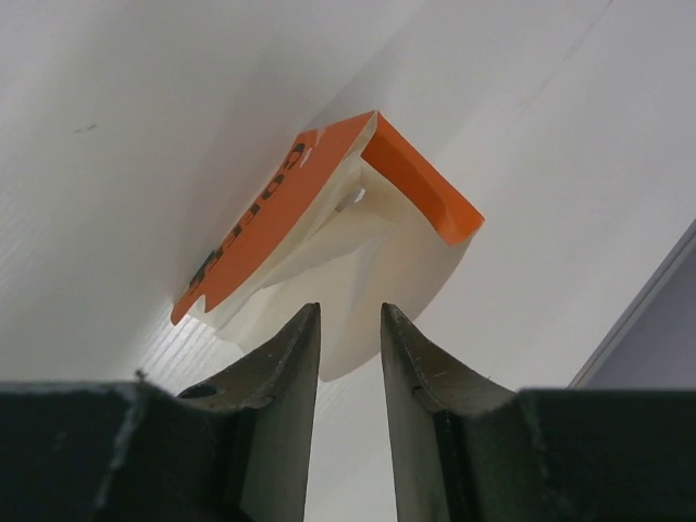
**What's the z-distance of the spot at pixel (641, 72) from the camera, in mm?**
327 millimetres.

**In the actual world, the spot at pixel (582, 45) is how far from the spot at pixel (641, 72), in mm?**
66 millimetres.

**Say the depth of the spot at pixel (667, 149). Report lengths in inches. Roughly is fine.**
14 inches.

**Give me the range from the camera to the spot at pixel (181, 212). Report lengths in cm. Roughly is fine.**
23 centimetres.

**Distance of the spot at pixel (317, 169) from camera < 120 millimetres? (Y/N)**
N.

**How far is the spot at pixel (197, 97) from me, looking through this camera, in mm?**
222 millimetres.

